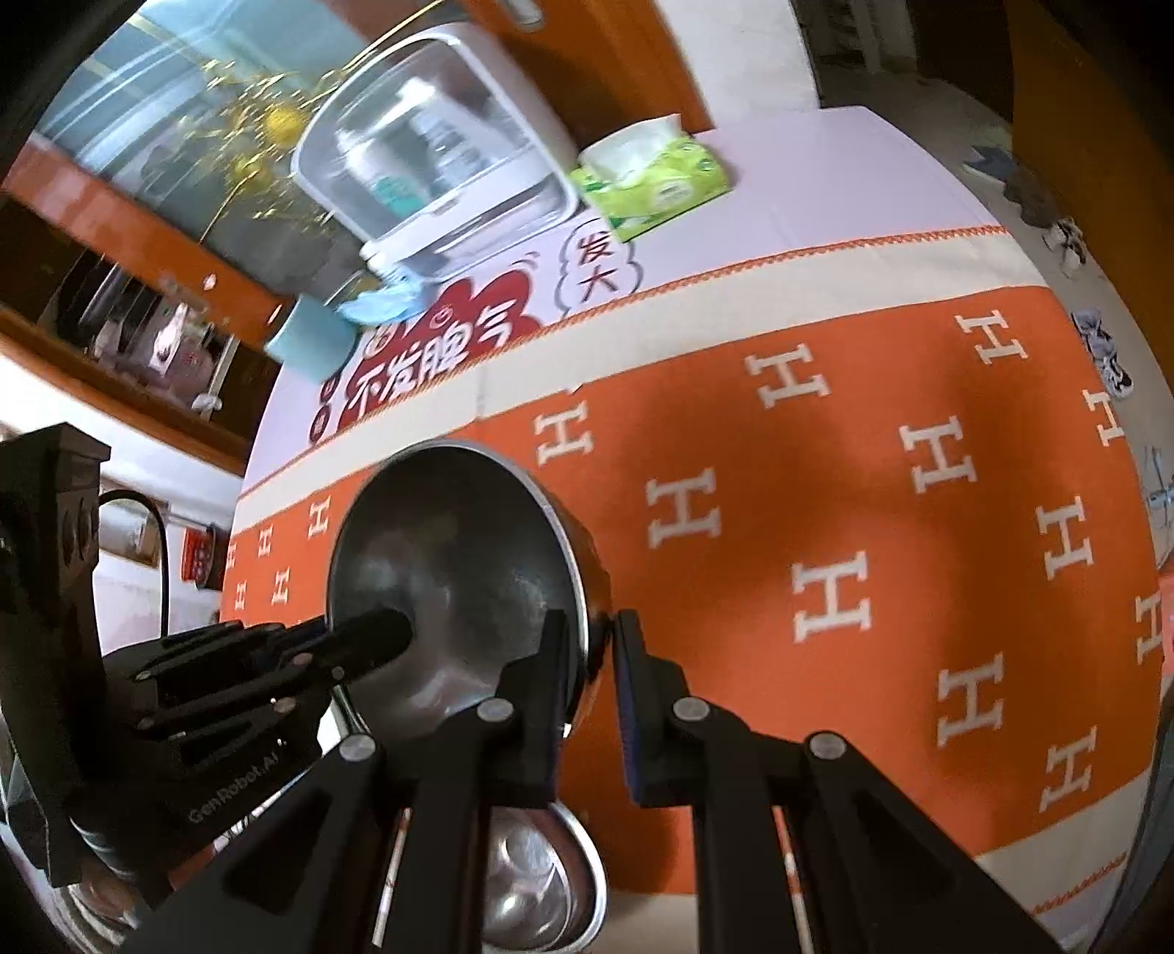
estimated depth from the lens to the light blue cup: 52.9 centimetres.
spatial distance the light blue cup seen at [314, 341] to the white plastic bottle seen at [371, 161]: 27.7 centimetres.
